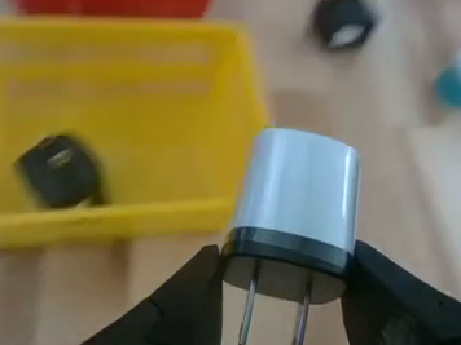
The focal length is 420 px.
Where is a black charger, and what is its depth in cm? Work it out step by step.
Location: (61, 172)
Endpoints: (31, 191), (95, 159)
Apparent span = √((95 - 31)² + (191 - 159)²) = 72 px
True span ≈ 3.2 cm
Depth = focal length × true span / apparent span = 420 × 3.2 / 72 = 18.7 cm
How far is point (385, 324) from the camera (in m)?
0.076
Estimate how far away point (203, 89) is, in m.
0.271
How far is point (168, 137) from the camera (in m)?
0.261
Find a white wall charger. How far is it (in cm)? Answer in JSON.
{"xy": [298, 213], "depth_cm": 9.1}
